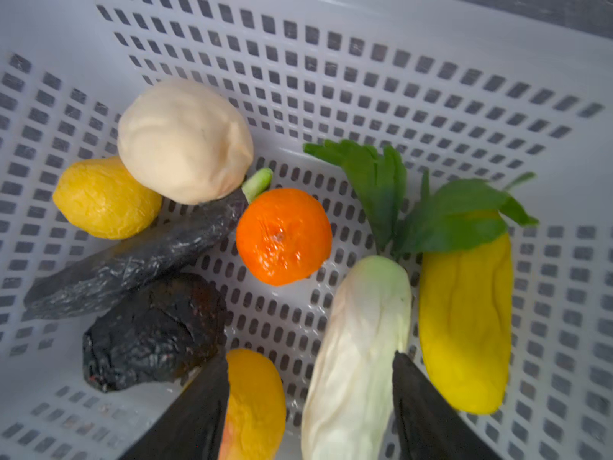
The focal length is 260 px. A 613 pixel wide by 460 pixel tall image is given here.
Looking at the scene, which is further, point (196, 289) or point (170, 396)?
point (170, 396)

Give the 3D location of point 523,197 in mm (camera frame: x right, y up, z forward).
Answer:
(132, 19, 155)

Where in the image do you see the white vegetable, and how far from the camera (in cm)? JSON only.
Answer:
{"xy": [355, 338], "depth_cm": 14.8}

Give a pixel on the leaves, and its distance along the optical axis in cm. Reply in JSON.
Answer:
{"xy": [415, 207], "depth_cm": 17.2}

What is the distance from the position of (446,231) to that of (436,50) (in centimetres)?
8.4

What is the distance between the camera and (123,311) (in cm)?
14.4

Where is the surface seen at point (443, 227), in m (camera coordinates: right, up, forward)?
(0.076, 0.002, 0.143)

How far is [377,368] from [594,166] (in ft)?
0.47

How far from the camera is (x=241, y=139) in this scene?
0.15 m

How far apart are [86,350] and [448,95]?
230mm

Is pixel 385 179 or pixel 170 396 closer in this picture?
pixel 385 179

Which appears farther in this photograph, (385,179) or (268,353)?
(268,353)

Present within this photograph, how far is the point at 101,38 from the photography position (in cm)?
15.8

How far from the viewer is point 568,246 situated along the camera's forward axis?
128 millimetres

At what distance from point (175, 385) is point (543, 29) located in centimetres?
28.0

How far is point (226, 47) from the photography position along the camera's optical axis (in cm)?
14.1

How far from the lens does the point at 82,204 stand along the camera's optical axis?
0.15 m

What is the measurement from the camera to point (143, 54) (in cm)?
16.2

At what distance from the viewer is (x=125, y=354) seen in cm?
13.6
